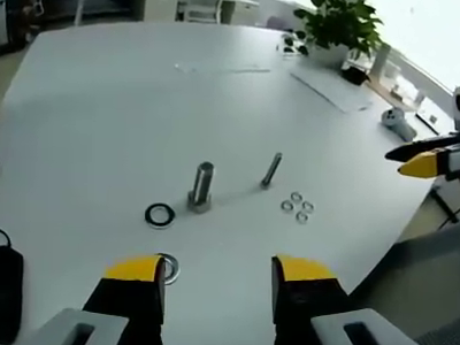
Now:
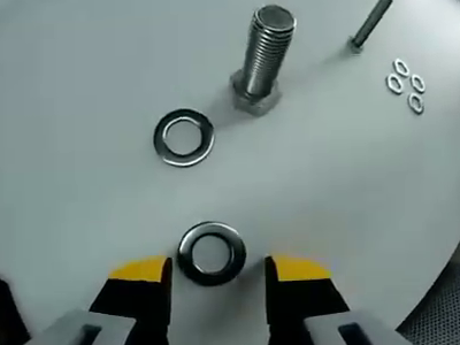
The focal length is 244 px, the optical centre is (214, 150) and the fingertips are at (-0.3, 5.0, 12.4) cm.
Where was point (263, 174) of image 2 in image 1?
[197, 240]
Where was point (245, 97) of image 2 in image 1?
[193, 203]
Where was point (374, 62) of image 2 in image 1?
[276, 194]
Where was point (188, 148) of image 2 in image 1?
[161, 220]
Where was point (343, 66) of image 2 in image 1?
[253, 195]
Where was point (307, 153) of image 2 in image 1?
[222, 235]
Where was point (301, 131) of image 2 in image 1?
[221, 224]
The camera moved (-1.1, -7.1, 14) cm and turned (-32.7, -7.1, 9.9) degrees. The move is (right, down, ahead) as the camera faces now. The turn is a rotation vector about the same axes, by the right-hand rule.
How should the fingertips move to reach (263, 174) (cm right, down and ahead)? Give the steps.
Same point in image 1: (197, 240)
Lens distortion: too large to triangulate
Estimated depth ≈ 14.0 cm
Right of the camera = (x - centre x) * depth / focal length = (263 - 214) * 14.0 / 244 = 2.8 cm
Down from the camera = (y - centre y) * depth / focal length = (174 - 150) * 14.0 / 244 = 1.4 cm
From the fingertips = (right, down, depth) - fingertips = (2.8, 1.4, 14.0) - (-0.3, 5.0, 12.4) = (3.1, -3.6, 1.6) cm
If I closed now, would that point be between the fingertips? no
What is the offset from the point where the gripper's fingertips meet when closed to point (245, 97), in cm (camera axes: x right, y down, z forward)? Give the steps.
Same point in image 1: (193, 203)
Lens distortion: too large to triangulate
Estimated depth ≈ 14.2 cm
Right of the camera = (x - centre x) * depth / focal length = (245 - 214) * 14.2 / 244 = 1.8 cm
Down from the camera = (y - centre y) * depth / focal length = (97 - 150) * 14.2 / 244 = -3.1 cm
From the fingertips = (right, down, depth) - fingertips = (1.8, -3.1, 14.2) - (-0.3, 5.0, 12.4) = (2.1, -8.1, 1.8) cm
If I closed now, would that point be between the fingertips? no
